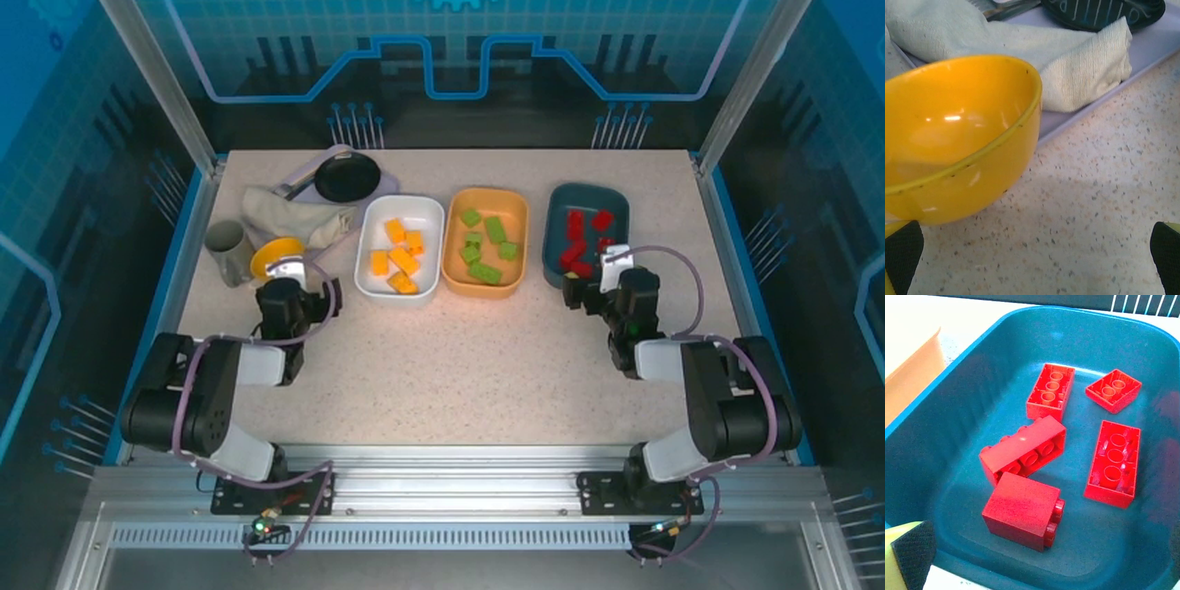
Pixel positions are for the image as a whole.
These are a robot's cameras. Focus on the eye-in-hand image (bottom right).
**how far should the hand go to the side and up or down to be in front of the teal tray at <924, 435>
Give it in inches.**
left by 3, up by 0

**Estimate how far from the lens the teal tray at <924, 435> is. Give it in inches.**
6

